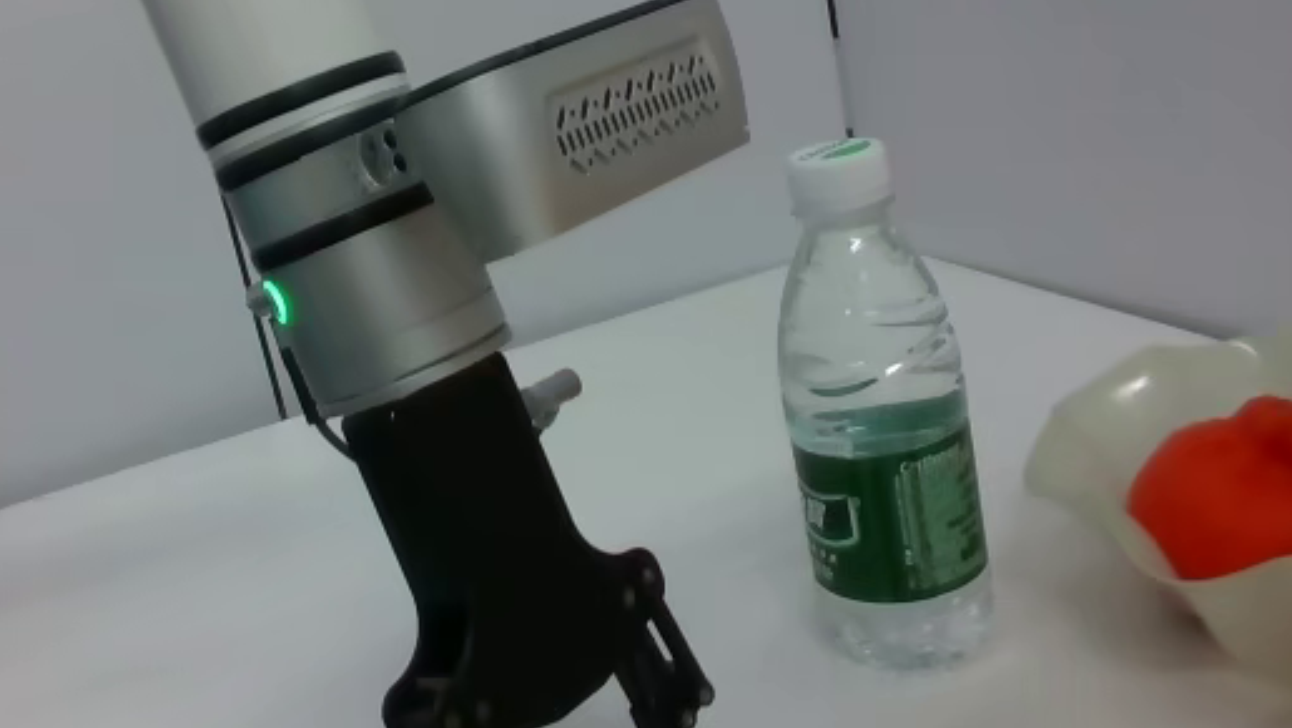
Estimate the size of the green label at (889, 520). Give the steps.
Real size ≈ 5.7 cm
Endpoints: (807, 532), (979, 508)
Size in pixels = √((979 − 807)² + (532 − 508)²) = 174 px
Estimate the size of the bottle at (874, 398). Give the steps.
Real size ≈ 18.1 cm
Endpoints: (839, 140), (911, 667)
Size in pixels = √((911 − 839)² + (667 − 140)²) = 532 px
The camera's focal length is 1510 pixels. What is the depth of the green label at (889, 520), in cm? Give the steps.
Depth = focal length × real size / size in pixels = 1510 × 5.7 / 174 = 49.5 cm
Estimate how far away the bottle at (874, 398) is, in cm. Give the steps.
Depth = focal length × real size / size in pixels = 1510 × 18.1 / 532 = 51.4 cm
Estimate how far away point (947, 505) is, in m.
0.501
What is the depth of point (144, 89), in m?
0.855
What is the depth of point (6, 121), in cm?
83.5
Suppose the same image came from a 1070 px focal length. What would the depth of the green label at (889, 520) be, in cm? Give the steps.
Depth = focal length × real size / size in pixels = 1070 × 5.7 / 174 = 35.1 cm
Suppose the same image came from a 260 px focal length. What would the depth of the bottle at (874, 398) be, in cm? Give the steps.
Depth = focal length × real size / size in pixels = 260 × 18.1 / 532 = 8.8 cm
